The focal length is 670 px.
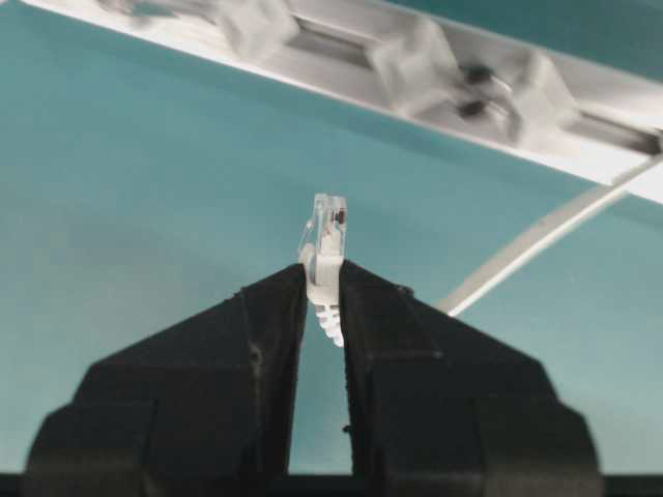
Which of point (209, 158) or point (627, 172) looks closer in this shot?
point (627, 172)

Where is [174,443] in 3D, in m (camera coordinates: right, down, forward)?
(-0.016, 0.019, 0.070)

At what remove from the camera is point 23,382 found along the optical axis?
0.922 feet

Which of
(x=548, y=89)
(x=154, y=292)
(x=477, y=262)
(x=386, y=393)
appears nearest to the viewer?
(x=386, y=393)

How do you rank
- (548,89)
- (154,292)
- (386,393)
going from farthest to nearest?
1. (154,292)
2. (548,89)
3. (386,393)

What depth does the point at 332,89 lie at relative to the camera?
20.0 cm

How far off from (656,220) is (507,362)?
158 mm

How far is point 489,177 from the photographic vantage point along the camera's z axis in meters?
0.226

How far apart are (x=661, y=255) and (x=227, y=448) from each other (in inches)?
7.68

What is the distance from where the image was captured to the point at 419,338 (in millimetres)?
97

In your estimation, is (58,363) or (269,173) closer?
(269,173)

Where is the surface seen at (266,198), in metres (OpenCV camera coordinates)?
(-0.022, -0.022, 0.243)

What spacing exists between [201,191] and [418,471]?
194 mm

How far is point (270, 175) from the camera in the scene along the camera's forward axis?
0.241 m

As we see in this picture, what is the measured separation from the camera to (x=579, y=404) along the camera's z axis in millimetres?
238

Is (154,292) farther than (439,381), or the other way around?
(154,292)

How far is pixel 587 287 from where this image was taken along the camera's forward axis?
0.228m

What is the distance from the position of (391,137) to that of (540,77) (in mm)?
60

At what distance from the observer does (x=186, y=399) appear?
0.077 metres

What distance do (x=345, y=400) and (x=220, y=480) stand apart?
0.193 meters

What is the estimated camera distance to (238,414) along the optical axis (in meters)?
0.074

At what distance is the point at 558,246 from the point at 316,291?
10.6cm

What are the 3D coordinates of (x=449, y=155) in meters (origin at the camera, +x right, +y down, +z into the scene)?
(0.041, -0.035, 0.227)
